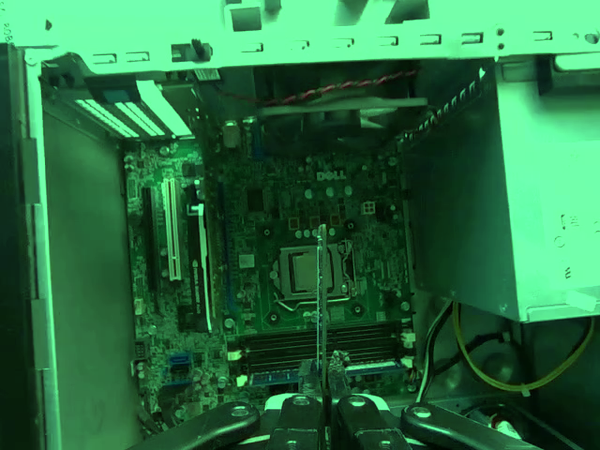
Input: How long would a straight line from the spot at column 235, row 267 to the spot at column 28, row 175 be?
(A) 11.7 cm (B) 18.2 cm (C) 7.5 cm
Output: (B) 18.2 cm
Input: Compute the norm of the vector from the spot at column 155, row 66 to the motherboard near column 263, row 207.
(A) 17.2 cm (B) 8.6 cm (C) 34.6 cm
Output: (A) 17.2 cm
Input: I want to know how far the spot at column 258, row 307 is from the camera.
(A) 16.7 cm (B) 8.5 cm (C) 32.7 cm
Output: (C) 32.7 cm
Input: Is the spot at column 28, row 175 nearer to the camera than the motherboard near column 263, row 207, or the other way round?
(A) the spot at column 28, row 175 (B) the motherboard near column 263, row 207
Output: (A) the spot at column 28, row 175
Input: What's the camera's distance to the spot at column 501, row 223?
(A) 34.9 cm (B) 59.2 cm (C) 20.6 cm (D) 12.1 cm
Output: (C) 20.6 cm
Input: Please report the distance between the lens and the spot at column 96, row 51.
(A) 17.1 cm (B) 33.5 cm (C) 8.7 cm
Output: (A) 17.1 cm
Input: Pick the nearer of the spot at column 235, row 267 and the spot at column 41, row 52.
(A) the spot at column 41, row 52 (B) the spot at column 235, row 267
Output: (A) the spot at column 41, row 52
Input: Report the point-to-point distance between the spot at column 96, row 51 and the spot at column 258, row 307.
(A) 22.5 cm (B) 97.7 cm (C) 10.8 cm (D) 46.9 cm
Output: (A) 22.5 cm
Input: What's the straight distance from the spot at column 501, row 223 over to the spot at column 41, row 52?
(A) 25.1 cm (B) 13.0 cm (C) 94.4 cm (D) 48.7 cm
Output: (A) 25.1 cm
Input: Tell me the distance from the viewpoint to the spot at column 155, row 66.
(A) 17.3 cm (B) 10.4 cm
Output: (A) 17.3 cm
